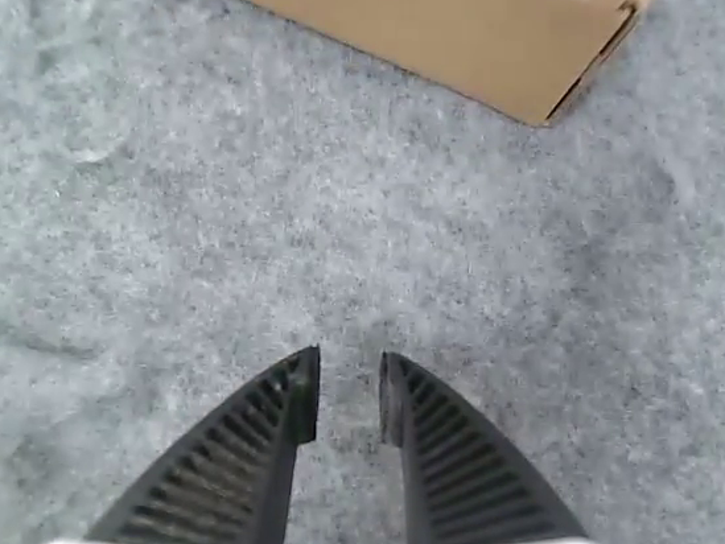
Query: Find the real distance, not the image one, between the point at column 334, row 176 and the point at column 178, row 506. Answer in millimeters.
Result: Around 105 mm.
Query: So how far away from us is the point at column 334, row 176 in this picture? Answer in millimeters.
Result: That's 169 mm.
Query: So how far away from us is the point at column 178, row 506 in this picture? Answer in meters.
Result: That's 0.085 m.
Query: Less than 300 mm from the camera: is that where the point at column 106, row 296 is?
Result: yes
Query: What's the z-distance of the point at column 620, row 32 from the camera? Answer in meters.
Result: The depth is 0.140 m.
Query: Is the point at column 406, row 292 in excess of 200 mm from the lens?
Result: no
